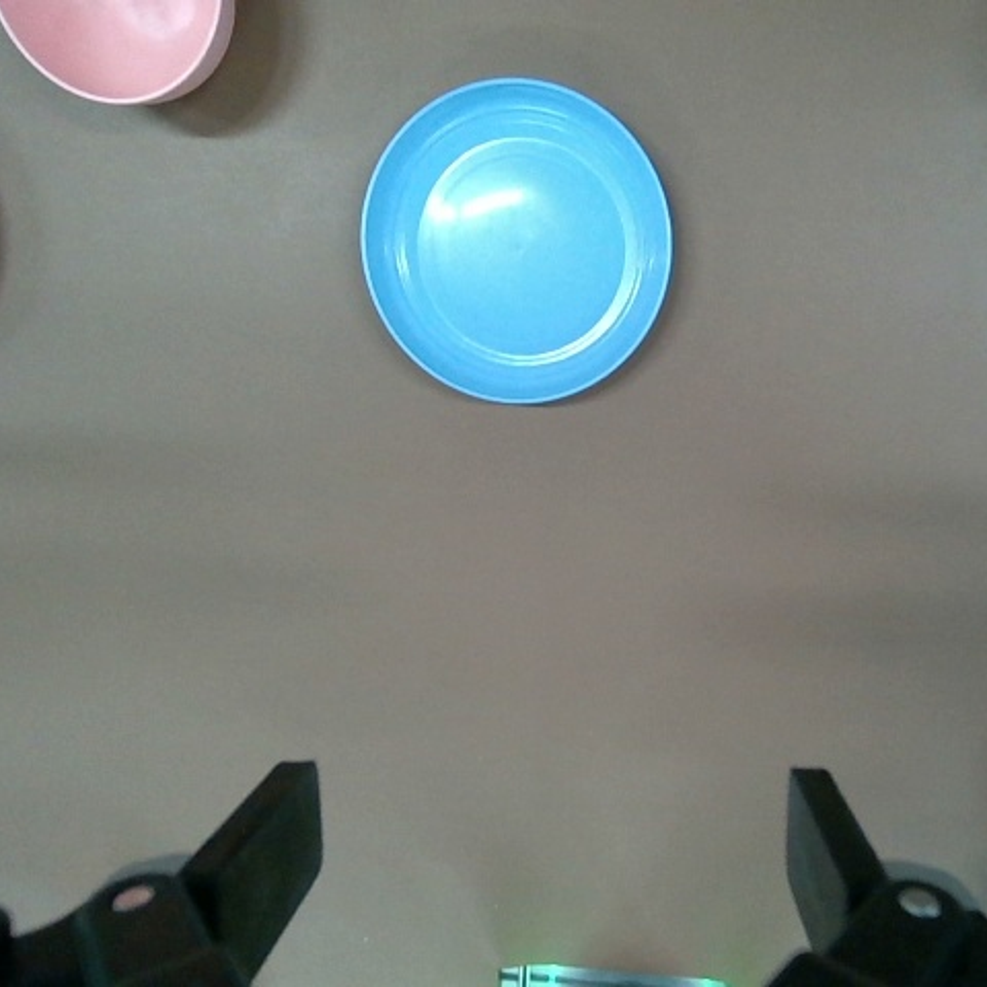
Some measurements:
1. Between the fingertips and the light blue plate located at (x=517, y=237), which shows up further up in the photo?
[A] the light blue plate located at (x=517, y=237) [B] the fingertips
A
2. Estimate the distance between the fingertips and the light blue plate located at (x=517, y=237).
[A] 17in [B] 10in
A
